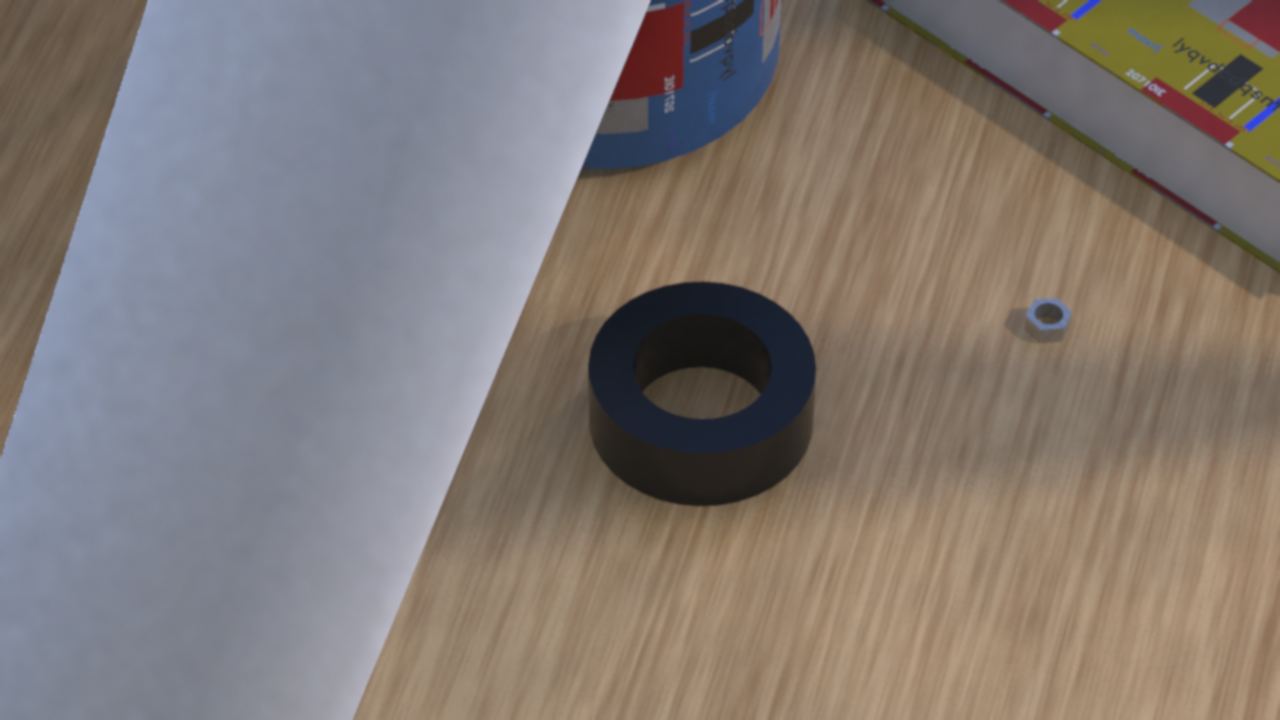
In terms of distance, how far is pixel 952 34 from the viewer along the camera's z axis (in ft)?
3.677

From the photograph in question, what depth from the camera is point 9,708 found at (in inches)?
29.38

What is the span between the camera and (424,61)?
2.116ft

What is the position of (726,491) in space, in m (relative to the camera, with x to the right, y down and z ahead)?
(0.020, 0.030, 1.024)

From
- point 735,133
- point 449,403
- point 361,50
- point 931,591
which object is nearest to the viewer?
point 361,50

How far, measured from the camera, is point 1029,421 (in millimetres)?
1044

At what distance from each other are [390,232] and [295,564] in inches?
2.81

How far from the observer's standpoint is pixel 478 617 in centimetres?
100.6

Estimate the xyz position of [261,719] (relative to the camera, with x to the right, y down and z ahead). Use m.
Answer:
(-0.062, 0.059, 0.739)

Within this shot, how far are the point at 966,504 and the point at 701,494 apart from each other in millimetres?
61

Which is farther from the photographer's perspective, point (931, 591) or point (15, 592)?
point (931, 591)

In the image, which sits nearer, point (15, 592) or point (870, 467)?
point (15, 592)

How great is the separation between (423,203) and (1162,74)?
44.5 cm

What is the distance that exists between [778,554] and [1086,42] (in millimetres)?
158

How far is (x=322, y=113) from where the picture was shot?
65.3 cm

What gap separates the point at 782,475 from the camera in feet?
3.382

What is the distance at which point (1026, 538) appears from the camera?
40.21 inches

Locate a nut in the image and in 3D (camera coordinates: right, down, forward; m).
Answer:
(1050, 311), at (0.098, -0.012, 1.064)
